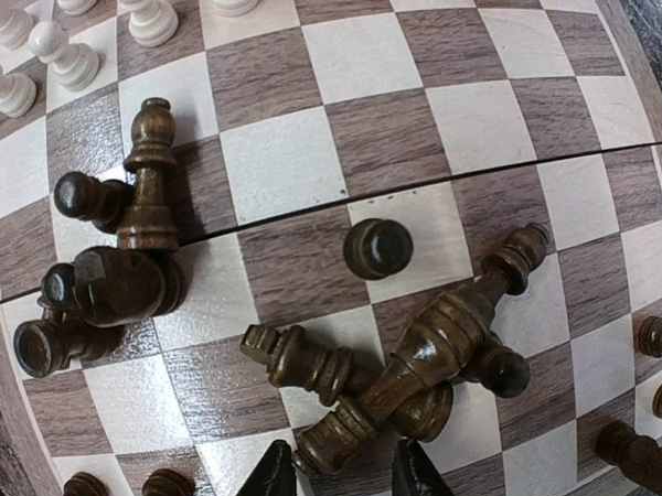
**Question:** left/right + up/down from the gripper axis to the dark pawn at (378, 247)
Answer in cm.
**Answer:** 0.7 cm to the right, 5.7 cm up

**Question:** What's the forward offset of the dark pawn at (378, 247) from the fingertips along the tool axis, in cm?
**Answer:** about 0.9 cm

